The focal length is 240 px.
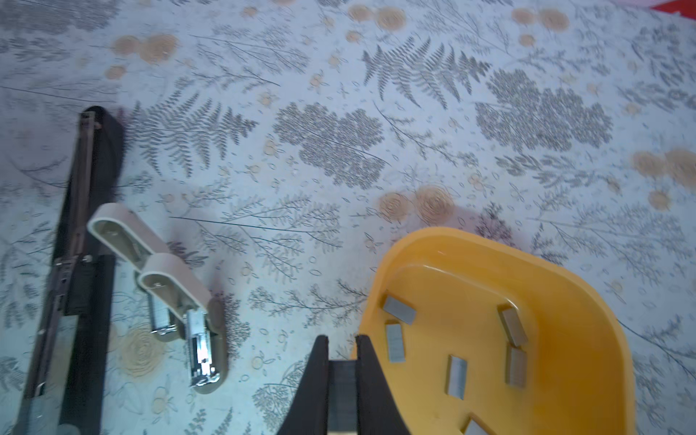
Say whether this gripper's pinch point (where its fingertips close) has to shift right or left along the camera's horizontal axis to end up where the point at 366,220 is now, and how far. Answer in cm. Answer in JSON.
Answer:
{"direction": "right", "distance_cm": 2.4}

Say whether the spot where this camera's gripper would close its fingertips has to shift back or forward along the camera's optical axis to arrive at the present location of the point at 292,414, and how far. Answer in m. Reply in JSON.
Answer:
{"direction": "back", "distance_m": 0.034}

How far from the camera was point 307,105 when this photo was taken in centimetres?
27.8

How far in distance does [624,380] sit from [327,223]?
0.731 ft

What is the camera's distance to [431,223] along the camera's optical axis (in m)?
0.241

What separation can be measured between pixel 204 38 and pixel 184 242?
9.51 inches

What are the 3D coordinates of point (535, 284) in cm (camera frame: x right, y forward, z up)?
(14.8, 18.7, -5.3)

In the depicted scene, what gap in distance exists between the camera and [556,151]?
0.872ft

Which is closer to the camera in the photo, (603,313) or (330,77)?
(603,313)

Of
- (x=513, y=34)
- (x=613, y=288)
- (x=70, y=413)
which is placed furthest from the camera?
(x=513, y=34)

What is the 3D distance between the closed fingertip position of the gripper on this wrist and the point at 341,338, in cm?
12.7

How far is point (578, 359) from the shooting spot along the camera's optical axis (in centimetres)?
17.3

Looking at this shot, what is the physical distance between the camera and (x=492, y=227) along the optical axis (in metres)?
0.241

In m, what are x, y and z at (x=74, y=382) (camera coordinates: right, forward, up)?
(-0.206, 0.186, -0.122)

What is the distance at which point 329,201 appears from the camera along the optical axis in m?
0.246

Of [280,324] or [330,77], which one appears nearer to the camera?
[280,324]

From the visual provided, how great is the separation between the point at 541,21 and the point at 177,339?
0.538 m

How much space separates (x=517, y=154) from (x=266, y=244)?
0.909 feet

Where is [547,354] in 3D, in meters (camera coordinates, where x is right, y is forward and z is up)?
(0.164, 0.195, -0.108)

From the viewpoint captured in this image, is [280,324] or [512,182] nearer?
[280,324]

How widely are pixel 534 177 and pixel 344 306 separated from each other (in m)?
0.233

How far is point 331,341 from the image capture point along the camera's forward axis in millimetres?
210

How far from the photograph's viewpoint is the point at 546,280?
0.176m

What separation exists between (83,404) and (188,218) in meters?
0.150

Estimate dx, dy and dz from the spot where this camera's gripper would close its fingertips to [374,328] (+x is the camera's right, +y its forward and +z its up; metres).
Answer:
(0.027, 0.116, -0.044)

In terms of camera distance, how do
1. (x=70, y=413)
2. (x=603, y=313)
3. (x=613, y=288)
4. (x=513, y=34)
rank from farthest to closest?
(x=513, y=34), (x=613, y=288), (x=70, y=413), (x=603, y=313)

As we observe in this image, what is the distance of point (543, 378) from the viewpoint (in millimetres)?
193
